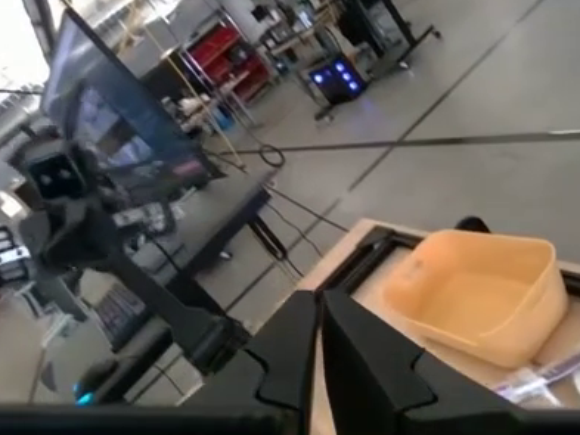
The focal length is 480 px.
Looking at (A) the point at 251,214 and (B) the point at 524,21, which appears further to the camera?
(B) the point at 524,21

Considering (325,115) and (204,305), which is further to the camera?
(325,115)

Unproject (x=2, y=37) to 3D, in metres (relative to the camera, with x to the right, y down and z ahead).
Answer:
(-2.393, -1.496, 3.883)

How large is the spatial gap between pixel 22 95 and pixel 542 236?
4284 millimetres

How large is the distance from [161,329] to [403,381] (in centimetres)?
111.5

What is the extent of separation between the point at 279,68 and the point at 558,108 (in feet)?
11.208

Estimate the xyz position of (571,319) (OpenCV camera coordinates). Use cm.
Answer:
(31.5, 11.4, 54.0)

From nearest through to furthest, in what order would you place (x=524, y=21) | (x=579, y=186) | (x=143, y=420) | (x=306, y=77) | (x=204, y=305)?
(x=143, y=420) < (x=204, y=305) < (x=579, y=186) < (x=524, y=21) < (x=306, y=77)

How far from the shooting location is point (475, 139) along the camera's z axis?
9.259ft

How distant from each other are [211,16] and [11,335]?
3711 mm

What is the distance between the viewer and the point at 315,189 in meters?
3.800

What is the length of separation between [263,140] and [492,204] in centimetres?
363.5

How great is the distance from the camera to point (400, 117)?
150.91 inches

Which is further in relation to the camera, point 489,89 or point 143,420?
point 489,89

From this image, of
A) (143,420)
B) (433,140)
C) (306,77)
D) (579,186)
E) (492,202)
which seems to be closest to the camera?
(143,420)

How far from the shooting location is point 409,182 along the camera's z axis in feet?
9.597

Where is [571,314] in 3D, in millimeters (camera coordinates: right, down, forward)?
(317, 110, 544)

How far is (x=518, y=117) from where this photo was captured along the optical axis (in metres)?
2.729

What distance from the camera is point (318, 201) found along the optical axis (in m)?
3.561

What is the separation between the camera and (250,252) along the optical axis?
139.31 inches

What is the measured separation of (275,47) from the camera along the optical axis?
5.216 metres

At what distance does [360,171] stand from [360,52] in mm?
2196

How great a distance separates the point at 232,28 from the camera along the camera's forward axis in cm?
508.5
